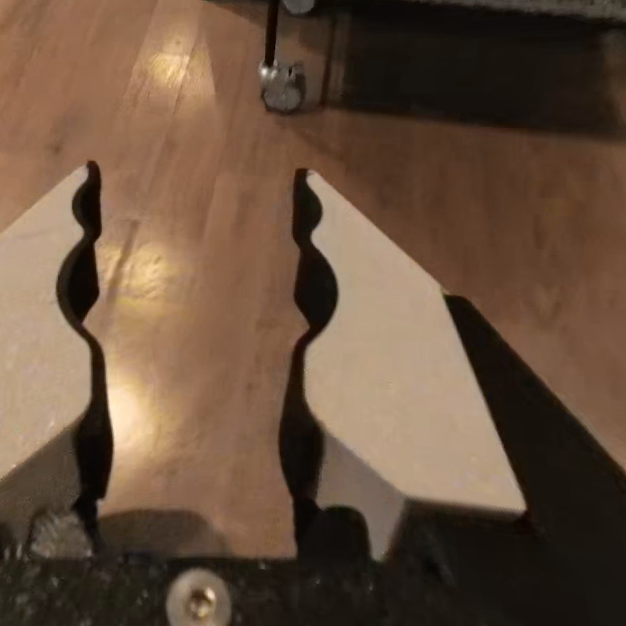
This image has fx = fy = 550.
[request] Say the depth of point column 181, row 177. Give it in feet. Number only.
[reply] 4.5
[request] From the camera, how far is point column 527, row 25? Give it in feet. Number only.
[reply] 5.7
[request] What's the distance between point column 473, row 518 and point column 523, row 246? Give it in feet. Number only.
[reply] 4.8
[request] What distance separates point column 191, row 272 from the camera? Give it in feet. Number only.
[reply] 4.2
